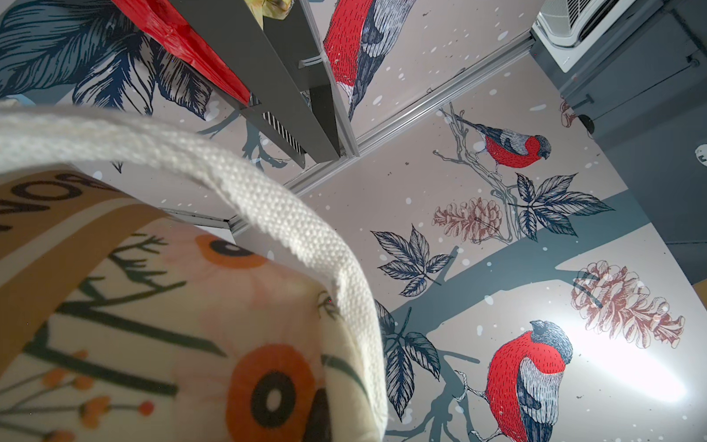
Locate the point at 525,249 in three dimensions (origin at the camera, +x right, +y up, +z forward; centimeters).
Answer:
(43.7, -6.9, 79.5)

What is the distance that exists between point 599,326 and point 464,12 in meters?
0.742

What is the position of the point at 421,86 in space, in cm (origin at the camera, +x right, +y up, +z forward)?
(17.1, 32.3, 79.2)

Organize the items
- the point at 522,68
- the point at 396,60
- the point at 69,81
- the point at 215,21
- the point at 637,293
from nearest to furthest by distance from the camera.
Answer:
the point at 215,21 → the point at 69,81 → the point at 396,60 → the point at 637,293 → the point at 522,68

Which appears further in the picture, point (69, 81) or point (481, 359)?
point (481, 359)

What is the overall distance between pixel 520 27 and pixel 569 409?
89.2 centimetres

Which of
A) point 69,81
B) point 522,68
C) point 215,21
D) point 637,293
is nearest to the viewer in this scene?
point 215,21

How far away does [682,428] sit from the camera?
0.716 meters

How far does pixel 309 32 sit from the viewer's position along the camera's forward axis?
0.371 meters

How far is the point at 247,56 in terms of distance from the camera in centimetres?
20.3

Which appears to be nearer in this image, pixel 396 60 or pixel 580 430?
pixel 396 60

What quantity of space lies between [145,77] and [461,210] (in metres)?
0.737

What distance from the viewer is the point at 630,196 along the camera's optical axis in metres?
0.763

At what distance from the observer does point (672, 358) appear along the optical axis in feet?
2.381

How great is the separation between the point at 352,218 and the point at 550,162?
52.7 centimetres

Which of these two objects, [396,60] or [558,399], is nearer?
[396,60]

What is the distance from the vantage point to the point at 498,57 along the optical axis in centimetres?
83.5

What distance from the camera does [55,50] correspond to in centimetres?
28.9

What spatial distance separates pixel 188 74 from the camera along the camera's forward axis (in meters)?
0.403

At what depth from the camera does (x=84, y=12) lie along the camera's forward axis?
27.7cm

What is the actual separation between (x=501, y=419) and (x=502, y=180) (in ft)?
1.901

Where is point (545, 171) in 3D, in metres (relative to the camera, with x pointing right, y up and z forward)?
(0.488, 0.118, 0.805)

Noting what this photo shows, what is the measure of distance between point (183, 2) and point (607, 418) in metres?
1.064
